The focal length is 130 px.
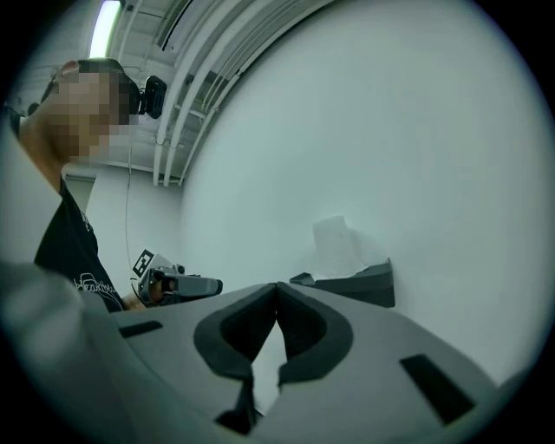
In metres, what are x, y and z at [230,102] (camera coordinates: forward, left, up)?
(0.891, 0.424, 1.045)

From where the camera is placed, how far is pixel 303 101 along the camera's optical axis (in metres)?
0.36

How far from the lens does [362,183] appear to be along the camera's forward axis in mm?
238

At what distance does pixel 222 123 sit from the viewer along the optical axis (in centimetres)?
91.1

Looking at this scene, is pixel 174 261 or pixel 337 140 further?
pixel 174 261

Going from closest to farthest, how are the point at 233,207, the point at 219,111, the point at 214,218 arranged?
1. the point at 233,207
2. the point at 214,218
3. the point at 219,111

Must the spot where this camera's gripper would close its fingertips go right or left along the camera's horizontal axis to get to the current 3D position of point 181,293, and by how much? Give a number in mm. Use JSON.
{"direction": "left", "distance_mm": 145}

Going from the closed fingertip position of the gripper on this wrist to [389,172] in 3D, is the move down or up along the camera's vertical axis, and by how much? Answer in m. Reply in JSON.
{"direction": "up", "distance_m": 0.147}

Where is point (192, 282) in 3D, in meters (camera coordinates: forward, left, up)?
(0.171, 0.133, -0.096)

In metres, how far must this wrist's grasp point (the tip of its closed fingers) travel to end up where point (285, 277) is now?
0.27

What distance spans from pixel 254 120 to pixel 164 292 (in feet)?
2.44

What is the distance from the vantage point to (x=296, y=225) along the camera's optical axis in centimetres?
34.5

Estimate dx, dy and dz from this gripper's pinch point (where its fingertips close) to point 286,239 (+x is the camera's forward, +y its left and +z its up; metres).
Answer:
(0.256, -0.031, -0.002)

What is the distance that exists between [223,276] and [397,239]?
27.72 inches

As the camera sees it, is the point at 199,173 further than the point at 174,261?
No

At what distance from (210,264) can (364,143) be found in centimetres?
92.2

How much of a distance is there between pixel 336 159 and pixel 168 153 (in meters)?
1.86

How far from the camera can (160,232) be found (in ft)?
5.00

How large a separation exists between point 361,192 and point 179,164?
95.58 inches

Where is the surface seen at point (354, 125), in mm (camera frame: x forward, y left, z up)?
(248, -184, 229)

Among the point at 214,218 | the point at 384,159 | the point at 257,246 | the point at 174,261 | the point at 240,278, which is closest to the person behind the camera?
the point at 384,159

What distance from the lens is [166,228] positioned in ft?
5.25

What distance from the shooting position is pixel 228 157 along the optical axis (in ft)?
2.31

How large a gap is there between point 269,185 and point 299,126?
21.8 cm

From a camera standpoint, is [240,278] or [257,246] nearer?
[257,246]

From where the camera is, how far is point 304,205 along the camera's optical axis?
13.09 inches

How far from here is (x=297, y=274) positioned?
12.91 inches
